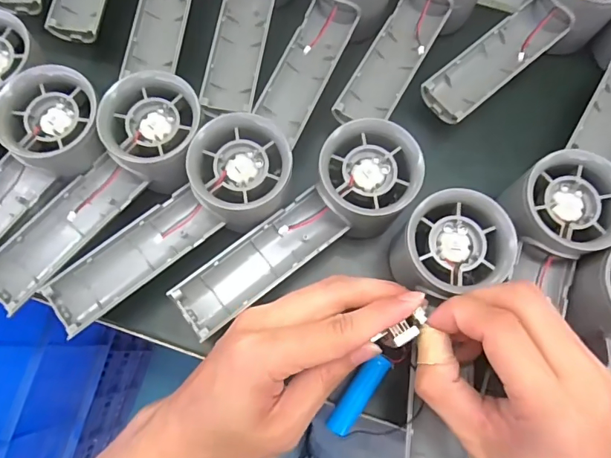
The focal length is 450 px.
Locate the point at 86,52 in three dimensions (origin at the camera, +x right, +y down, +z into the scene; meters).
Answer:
(-0.165, -0.133, 0.338)

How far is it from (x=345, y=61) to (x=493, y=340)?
19.9 centimetres

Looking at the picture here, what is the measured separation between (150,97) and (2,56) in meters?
0.098

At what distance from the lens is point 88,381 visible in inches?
25.86

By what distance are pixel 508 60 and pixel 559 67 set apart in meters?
0.055

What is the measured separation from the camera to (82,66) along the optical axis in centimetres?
33.4

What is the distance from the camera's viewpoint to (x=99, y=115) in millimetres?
254

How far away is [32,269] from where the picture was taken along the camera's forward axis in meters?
0.267

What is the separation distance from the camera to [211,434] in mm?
213

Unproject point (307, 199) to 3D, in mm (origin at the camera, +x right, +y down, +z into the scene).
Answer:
(1, -18, 272)

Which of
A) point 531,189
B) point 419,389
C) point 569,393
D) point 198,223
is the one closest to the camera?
point 569,393

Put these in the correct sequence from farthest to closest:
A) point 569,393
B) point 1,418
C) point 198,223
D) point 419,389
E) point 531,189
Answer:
point 1,418
point 198,223
point 531,189
point 419,389
point 569,393

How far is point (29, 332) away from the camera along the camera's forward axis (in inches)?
19.08

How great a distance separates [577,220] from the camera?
253 millimetres

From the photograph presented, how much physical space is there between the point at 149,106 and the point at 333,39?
0.426 ft

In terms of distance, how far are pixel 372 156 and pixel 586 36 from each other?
0.619ft

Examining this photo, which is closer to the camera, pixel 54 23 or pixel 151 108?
pixel 151 108

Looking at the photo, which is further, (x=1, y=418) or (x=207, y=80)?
(x=1, y=418)

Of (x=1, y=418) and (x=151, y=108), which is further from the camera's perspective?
(x=1, y=418)

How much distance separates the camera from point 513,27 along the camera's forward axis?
306mm

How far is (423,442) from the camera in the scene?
9.48 inches

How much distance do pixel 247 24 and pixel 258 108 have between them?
0.069 metres

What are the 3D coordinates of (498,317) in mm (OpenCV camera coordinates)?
(83, 38, 192)
